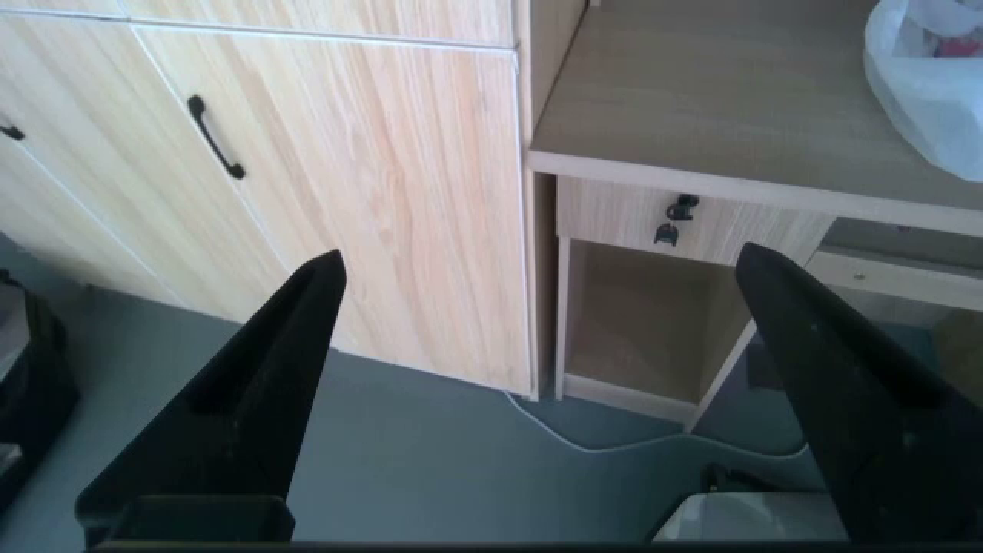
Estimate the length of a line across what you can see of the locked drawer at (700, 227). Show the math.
Physical size ≈ 28.2 cm
Edges: (559, 205), (815, 246)
Size in the image = sqrt((815 - 559)^2 + (246 - 205)^2) = 259 px
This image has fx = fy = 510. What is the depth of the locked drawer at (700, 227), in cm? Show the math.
Distance = focal length * physical size / size in the image = 510 * 28.2 / 259 = 55.5 cm
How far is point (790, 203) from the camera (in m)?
0.494
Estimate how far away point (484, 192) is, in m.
0.602
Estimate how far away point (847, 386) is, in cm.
8.9
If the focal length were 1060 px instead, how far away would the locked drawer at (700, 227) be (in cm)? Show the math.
Distance = focal length * physical size / size in the image = 1060 * 28.2 / 259 = 115.4 cm
